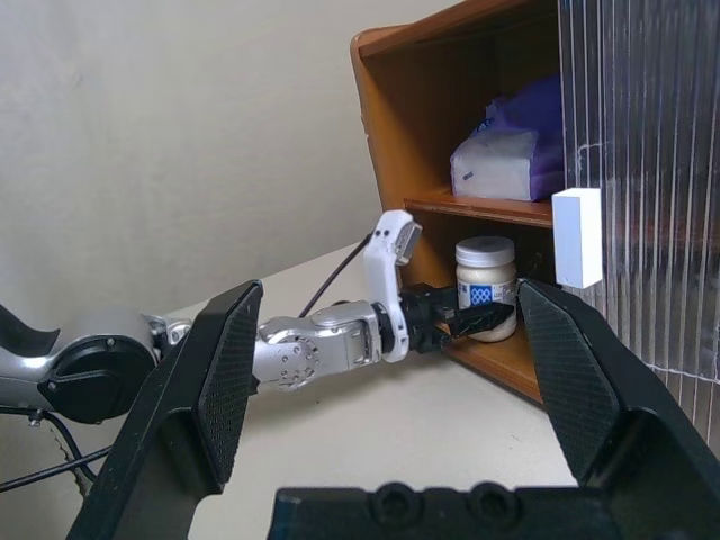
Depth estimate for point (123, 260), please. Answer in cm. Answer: 82.7 centimeters
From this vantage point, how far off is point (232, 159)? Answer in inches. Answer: 34.0 inches
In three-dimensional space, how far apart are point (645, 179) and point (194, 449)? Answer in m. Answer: 0.239 meters
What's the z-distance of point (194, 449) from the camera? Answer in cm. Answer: 7.1 centimeters
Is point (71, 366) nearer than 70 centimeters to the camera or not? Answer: yes
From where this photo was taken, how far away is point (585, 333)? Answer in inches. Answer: 3.2 inches
